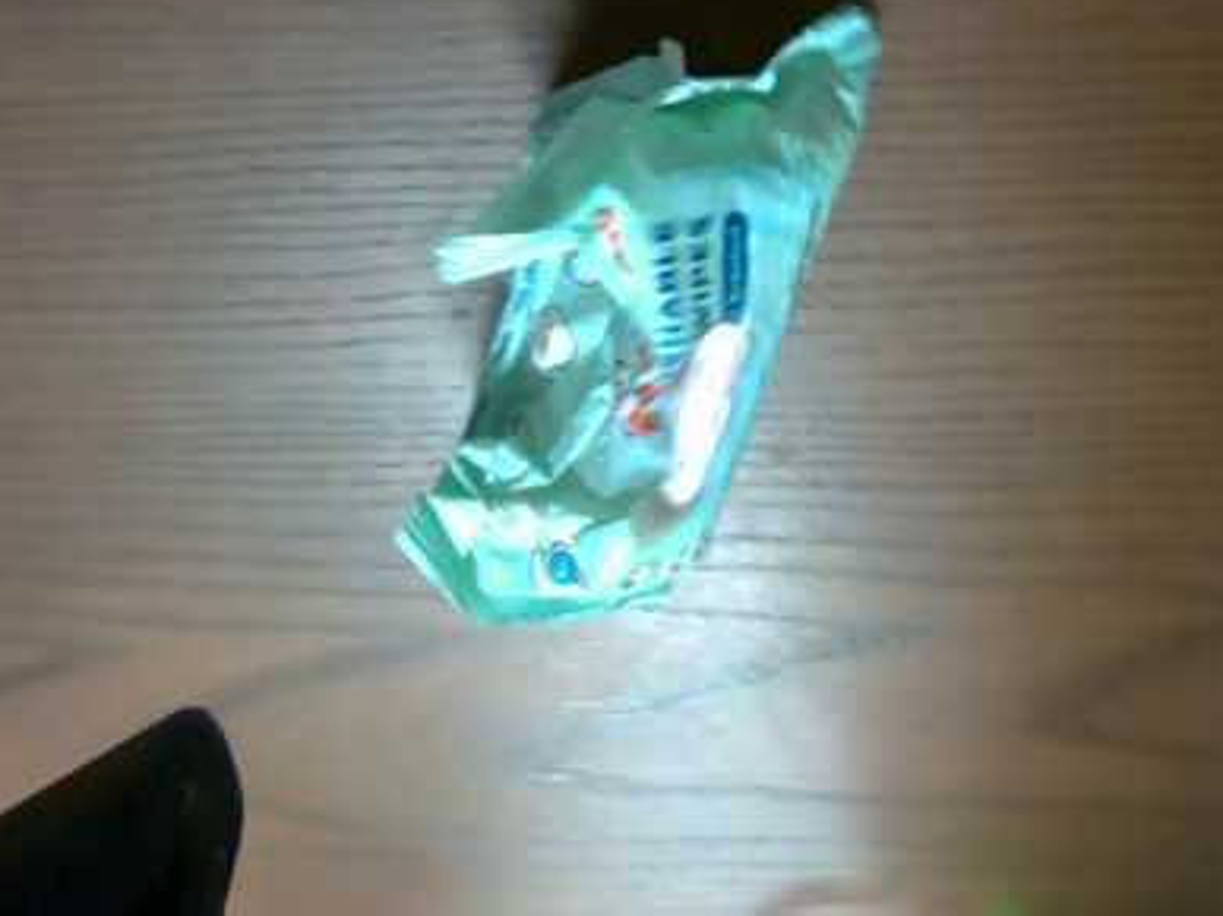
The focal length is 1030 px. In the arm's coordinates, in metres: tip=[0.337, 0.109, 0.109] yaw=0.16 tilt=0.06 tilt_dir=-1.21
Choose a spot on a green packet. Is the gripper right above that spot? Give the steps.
Green packet: at (655, 225)
Spot straight below the gripper: (717, 387)
Gap right in the picture: about -0.009 m
Gap up in the picture: about 0.028 m
Picture right, in the arm's axes = (cos(yaw), sin(yaw)) = (cos(0.16), sin(0.16)) = (0.987, 0.159)
Picture up, in the arm's axes = (-sin(yaw), cos(yaw)) = (-0.159, 0.987)
Move = gap right * picture right + gap up * picture up = -0.009 * (0.987, 0.159) + 0.028 * (-0.159, 0.987) = (-0.013, 0.026) m
New position = tip + move = (0.337, 0.109) + (-0.013, 0.026) = (0.324, 0.135) m
Distance to move = sqrt((-0.013)^2 + 0.026^2) = 0.029 m
Lined up (within 0.02 m)? 0.029 >= 0.02, so no
